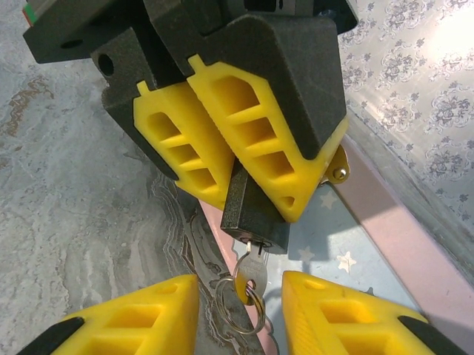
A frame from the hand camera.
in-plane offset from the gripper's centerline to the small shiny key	right: 0.3 centimetres and up: 0.6 centimetres
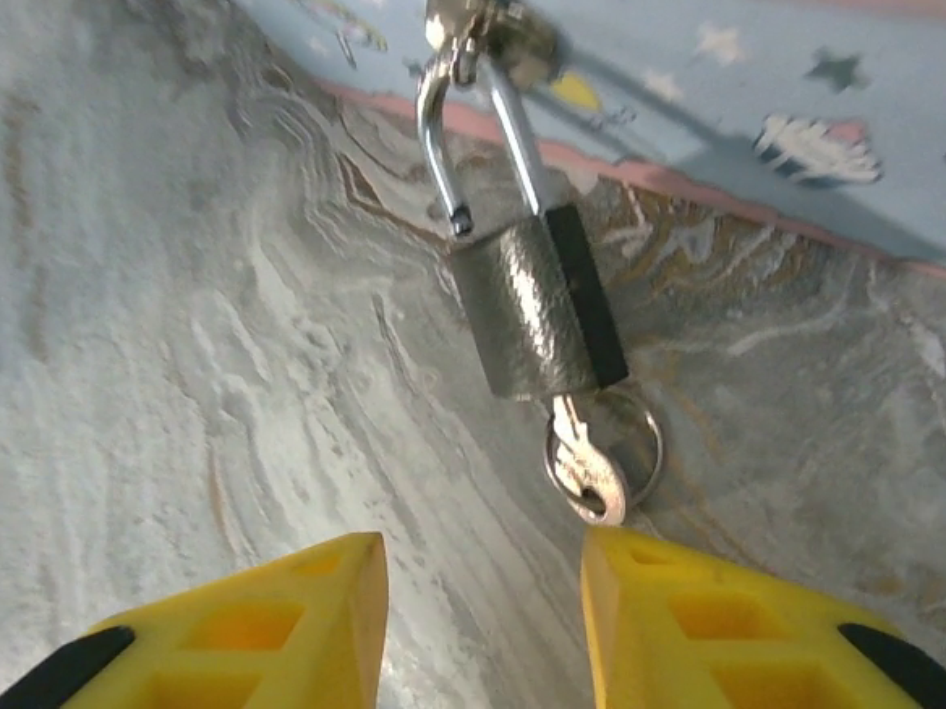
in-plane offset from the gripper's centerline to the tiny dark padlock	right: 0.8 centimetres and up: 3.3 centimetres
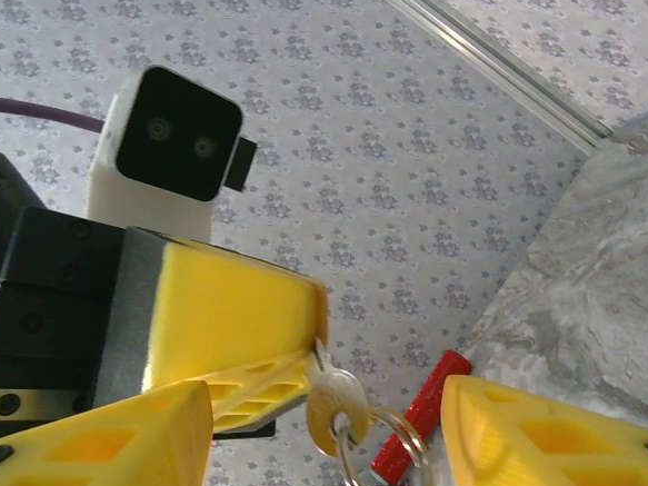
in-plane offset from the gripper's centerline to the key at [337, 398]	right: 0.2 centimetres and up: 0.4 centimetres
